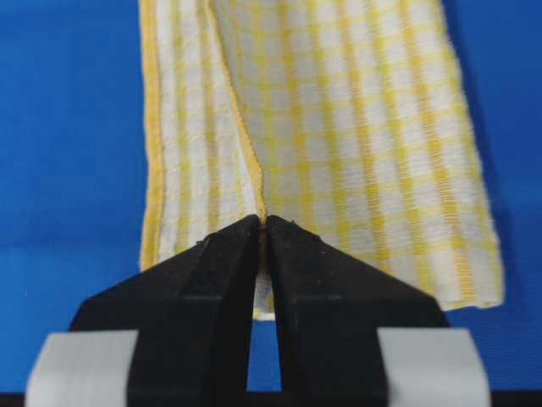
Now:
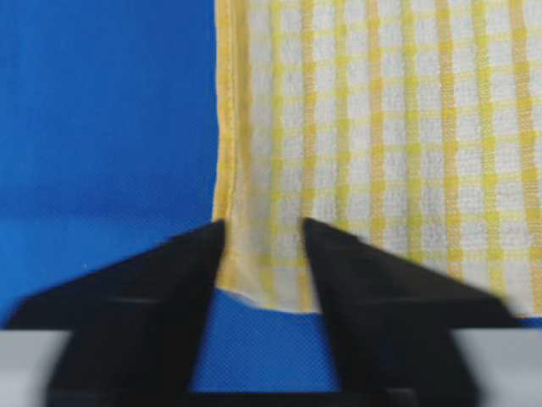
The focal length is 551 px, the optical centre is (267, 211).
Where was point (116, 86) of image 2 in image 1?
[60, 130]
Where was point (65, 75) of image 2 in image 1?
[15, 124]
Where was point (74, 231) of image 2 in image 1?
[20, 264]
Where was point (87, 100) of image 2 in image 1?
[34, 145]
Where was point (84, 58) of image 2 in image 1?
[32, 108]
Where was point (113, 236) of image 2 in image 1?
[56, 266]
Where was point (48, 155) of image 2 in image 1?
out of view
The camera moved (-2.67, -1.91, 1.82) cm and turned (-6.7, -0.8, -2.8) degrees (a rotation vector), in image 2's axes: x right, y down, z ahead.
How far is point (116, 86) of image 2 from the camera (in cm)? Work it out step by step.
Match in image 1: (60, 130)
Lens distortion: small
Without the rotation = (60, 130) rotated by (6.7, 0.8, 2.8) degrees = (69, 53)
Disparity in x = 69 − 116 = -47 px
Pixels from centre = 69 − 267 = -198 px
Depth = (focal length × move right − pixels from centre × move ahead) ÷ disparity = (551 × (-2.67) − (-198) × 1.82) ÷ (-47) = (-1471.17 − (-360.36)) ÷ (-47) = -1110.81 ÷ (-47) = 23.6 cm
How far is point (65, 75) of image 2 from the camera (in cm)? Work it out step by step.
Match in image 1: (15, 124)
Lens distortion: small
Without the rotation = (15, 124) rotated by (6.7, 0.8, 2.8) degrees = (24, 45)
Disparity in x = 24 − 65 = -41 px
Pixels from centre = 24 − 267 = -243 px
Depth = (focal length × move right − pixels from centre × move ahead) ÷ disparity = (551 × (-2.67) − (-243) × 1.82) ÷ (-41) = (-1471.17 − (-442.26)) ÷ (-41) = -1028.91 ÷ (-41) = 25.1 cm
